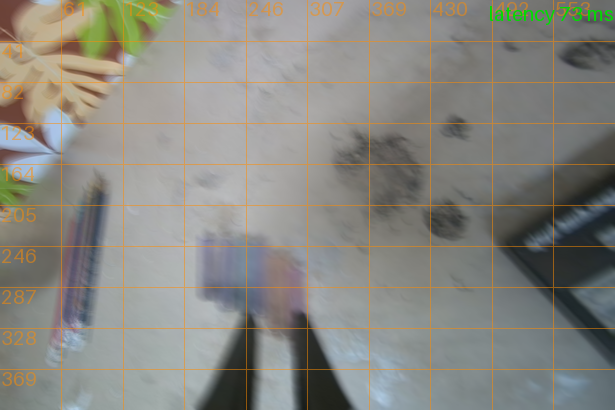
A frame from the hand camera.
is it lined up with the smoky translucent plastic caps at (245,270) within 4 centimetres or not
no
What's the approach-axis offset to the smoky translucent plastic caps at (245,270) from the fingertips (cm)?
8 centimetres
